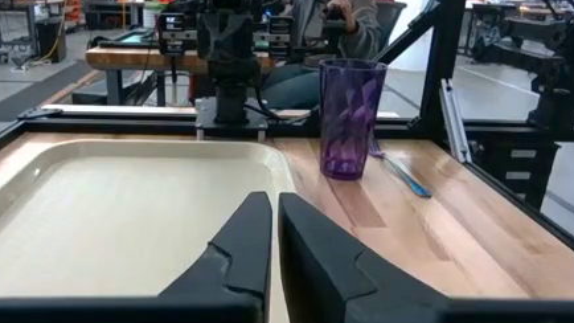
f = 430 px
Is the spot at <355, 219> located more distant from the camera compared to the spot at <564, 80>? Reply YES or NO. NO
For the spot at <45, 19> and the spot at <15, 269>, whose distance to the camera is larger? spot at <45, 19>
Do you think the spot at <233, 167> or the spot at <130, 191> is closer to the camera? spot at <130, 191>
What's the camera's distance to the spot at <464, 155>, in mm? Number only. 701
